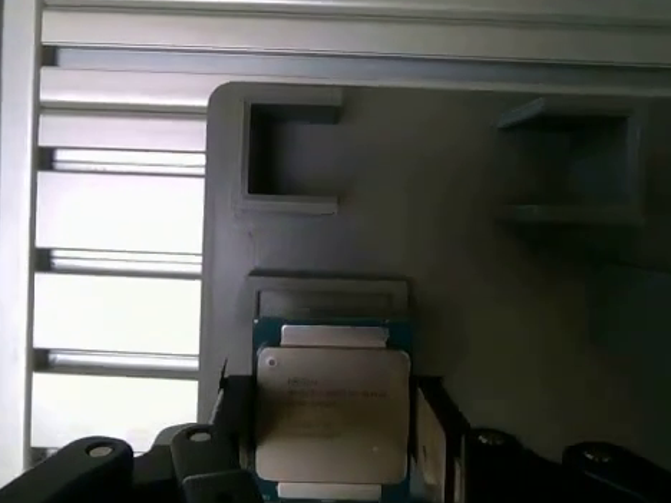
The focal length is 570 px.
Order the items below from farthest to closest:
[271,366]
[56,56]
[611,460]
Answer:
[56,56] > [271,366] > [611,460]

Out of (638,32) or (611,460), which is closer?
(611,460)

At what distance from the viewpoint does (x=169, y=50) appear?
0.21 m

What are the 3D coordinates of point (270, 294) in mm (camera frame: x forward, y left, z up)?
(202, 24, -15)

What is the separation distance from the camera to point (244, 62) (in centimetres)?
21.2

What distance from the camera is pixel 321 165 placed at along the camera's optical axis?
21.0cm

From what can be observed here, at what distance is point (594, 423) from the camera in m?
0.23

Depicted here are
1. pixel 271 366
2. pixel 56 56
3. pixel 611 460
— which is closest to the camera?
pixel 611 460

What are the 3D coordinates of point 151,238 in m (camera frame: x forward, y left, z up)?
(0.214, 0.071, 0.005)

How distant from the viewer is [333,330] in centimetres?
16.1

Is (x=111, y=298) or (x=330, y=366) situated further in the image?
(x=111, y=298)

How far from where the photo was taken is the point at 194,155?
213 millimetres

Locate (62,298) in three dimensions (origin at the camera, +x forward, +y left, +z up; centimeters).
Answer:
(21.4, 10.7, -1.9)

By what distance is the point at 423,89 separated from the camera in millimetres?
211

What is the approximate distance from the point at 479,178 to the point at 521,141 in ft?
0.07

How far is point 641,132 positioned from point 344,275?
0.350 feet

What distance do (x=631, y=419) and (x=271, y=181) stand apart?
0.535ft

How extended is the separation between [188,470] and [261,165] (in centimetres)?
12.8

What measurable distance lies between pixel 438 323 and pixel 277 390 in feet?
0.27

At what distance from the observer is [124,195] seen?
0.697 feet

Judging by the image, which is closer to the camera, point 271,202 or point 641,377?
point 271,202

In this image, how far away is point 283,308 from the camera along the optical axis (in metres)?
0.20

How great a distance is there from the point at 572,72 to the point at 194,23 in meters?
0.15
